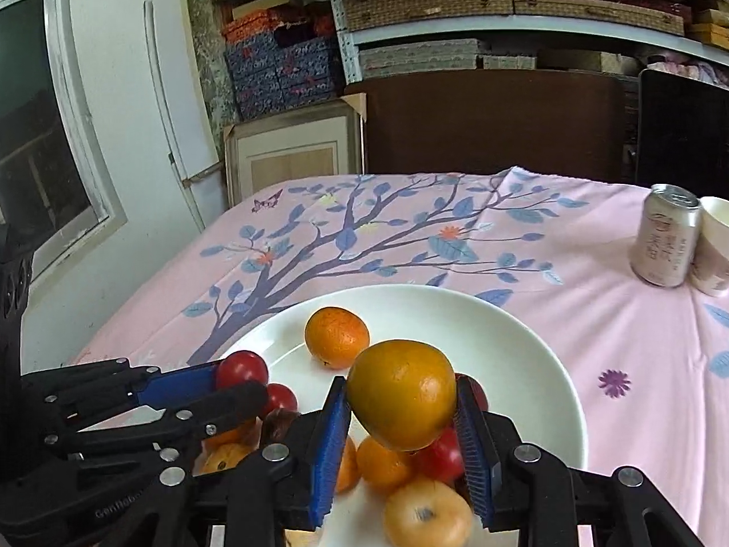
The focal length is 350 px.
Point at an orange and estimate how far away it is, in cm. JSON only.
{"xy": [335, 332], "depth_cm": 23.4}
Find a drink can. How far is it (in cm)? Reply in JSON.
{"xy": [669, 228], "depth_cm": 24.9}
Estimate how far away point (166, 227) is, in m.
1.142
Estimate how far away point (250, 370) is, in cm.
16.7
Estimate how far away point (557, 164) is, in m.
0.945
